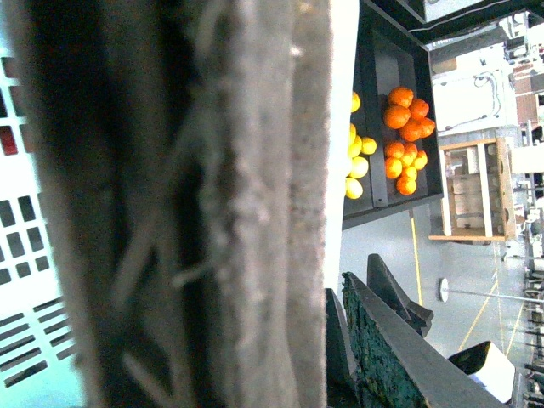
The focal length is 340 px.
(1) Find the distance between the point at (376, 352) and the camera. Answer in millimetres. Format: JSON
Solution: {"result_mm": 77}
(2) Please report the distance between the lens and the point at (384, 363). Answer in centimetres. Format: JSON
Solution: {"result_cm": 7.4}
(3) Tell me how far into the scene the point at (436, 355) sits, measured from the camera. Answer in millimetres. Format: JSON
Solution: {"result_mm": 69}
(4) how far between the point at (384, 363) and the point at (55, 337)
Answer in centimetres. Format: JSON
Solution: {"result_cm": 26.8}
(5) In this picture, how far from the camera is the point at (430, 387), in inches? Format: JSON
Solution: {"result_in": 2.4}
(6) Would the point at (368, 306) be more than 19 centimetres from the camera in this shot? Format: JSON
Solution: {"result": false}
